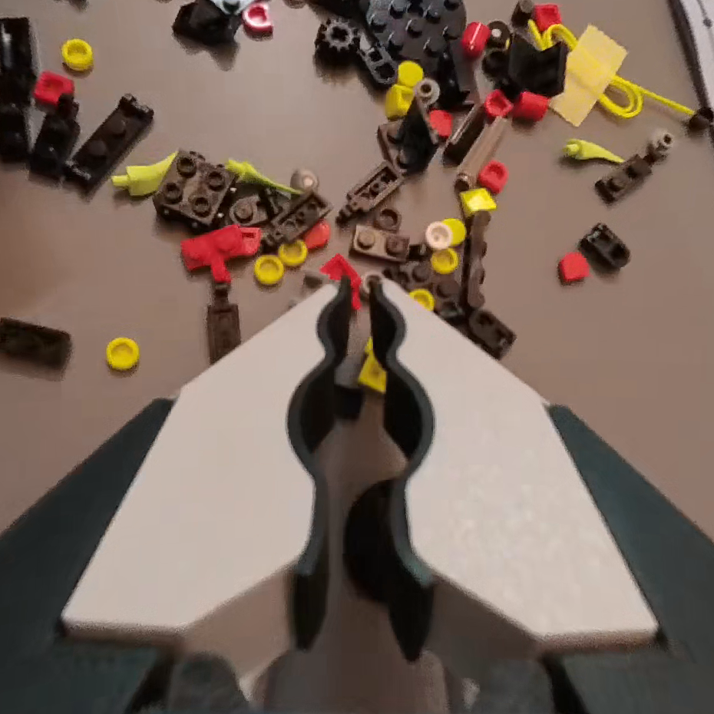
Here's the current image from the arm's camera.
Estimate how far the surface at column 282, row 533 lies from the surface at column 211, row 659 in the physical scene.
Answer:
0.017 meters.
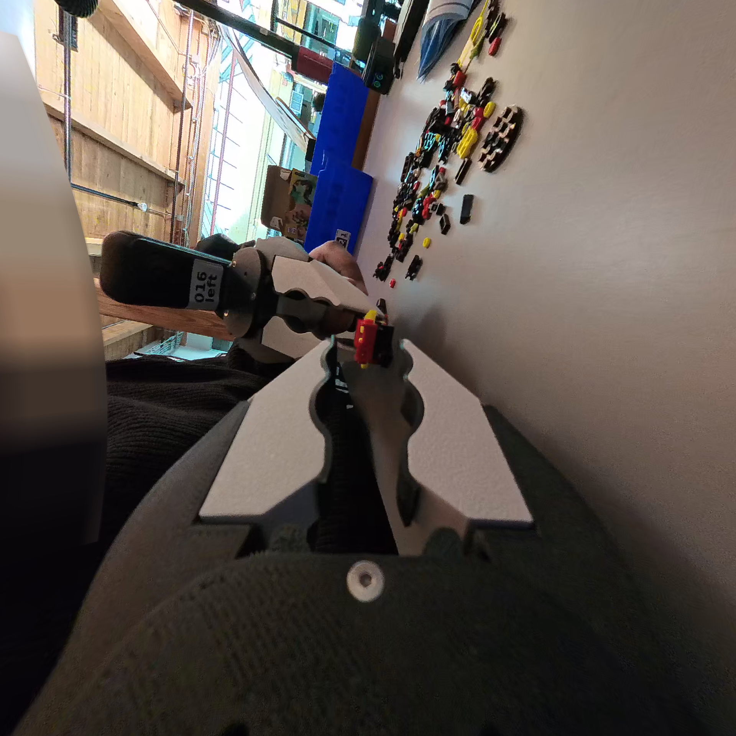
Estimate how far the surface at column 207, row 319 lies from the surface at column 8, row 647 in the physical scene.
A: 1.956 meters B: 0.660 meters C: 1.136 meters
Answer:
A
